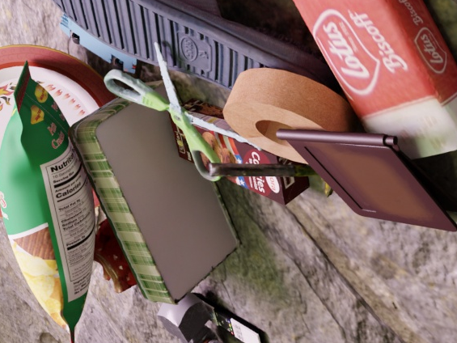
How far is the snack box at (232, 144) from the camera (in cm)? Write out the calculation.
Endpoints: (173, 126), (304, 191)
Actual span: about 13.3 cm
Apparent span = sqrt((304 - 173)^2 + (191 - 126)^2) = 146 px
Focal length: about 740 px
Distance from the camera = focal length * actual span / apparent span = 740 * 13.3 / 146 = 67.4 cm
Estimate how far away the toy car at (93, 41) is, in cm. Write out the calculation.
Endpoints: (59, 23), (138, 71)
Actual span: about 9.5 cm
Apparent span = sqrt((138 - 59)^2 + (71 - 23)^2) = 92 px
Distance from the camera = focal length * actual span / apparent span = 740 * 9.5 / 92 = 76.4 cm
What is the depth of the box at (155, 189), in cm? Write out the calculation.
Endpoints: (113, 100), (199, 282)
Actual span: about 20.2 cm
Apparent span = sqrt((199 - 113)^2 + (282 - 100)^2) = 201 px
Distance from the camera = focal length * actual span / apparent span = 740 * 20.2 / 201 = 74.4 cm
